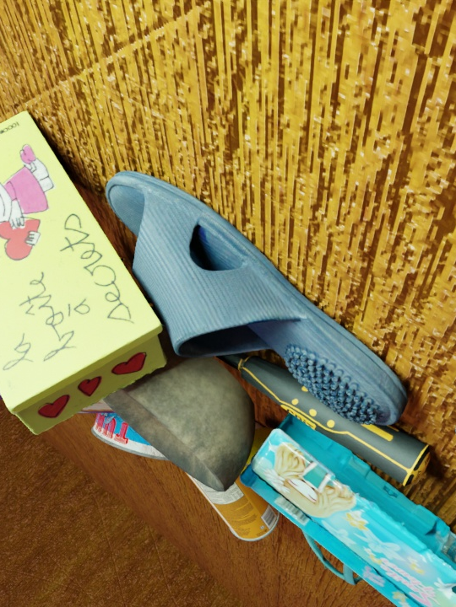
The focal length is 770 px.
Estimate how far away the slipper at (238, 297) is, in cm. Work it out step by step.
Edge pixels: (114, 175), (392, 424)
Physical span parallel to the image plane ≈ 26.5 cm
Span in the image = √((392 − 114)² + (424 − 175)²) = 373 px
Distance = focal length × physical span / span in the image = 770 × 26.5 / 373 = 54.7 cm
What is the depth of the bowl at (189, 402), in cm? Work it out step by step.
Edge pixels: (118, 390), (230, 486)
Physical span parallel to the image plane ≈ 12.7 cm
Span in the image = √((230 − 118)² + (486 − 390)²) = 148 px
Distance = focal length × physical span / span in the image = 770 × 12.7 / 148 = 66.1 cm
